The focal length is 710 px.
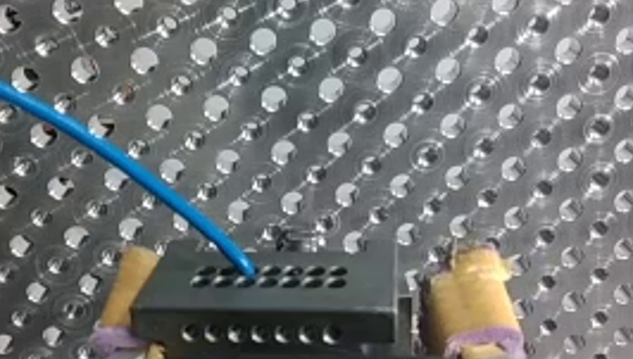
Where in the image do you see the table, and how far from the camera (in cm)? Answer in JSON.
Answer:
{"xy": [510, 43], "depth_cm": 24.3}

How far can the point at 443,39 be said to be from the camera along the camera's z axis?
241mm

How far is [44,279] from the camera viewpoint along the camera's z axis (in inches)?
10.52

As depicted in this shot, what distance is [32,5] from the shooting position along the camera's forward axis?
0.749ft

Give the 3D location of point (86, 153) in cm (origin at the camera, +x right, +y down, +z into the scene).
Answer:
(-8.0, -0.9, 24.9)

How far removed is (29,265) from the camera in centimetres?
26.5

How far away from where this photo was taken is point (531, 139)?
0.846 ft

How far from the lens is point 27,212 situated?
25.6cm

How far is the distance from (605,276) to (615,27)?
0.325 feet

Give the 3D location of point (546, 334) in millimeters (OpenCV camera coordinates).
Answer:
(93, 62, 292)

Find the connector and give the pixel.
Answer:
[265,305]

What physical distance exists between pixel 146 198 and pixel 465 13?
0.128 m

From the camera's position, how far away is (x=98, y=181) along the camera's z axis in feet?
0.833

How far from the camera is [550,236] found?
10.84 inches

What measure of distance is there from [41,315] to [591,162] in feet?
0.700

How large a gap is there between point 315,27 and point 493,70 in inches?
2.48
